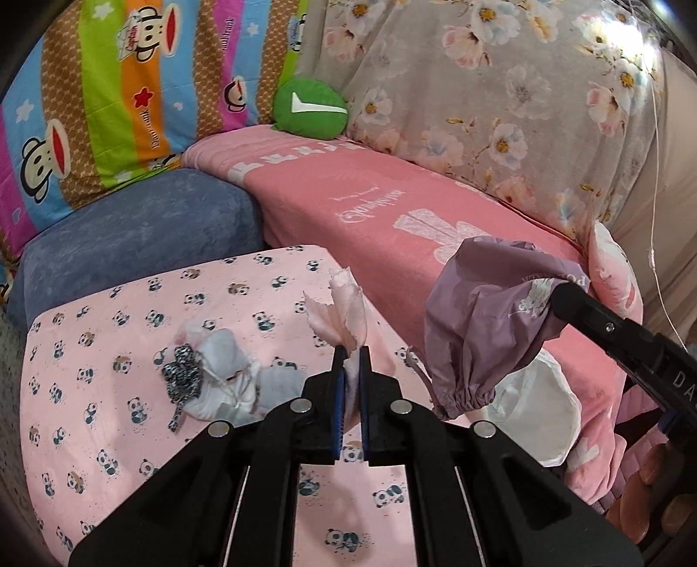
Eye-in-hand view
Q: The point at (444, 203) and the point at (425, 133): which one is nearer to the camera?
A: The point at (444, 203), by the look of it.
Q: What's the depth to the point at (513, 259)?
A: It's 13.7 cm away.
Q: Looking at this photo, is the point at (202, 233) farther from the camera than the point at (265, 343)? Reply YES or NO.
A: YES.
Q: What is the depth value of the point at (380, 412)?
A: The camera is 7.8 cm from the point at (380, 412).
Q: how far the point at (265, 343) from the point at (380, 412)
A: Somewhere around 29.7 cm.
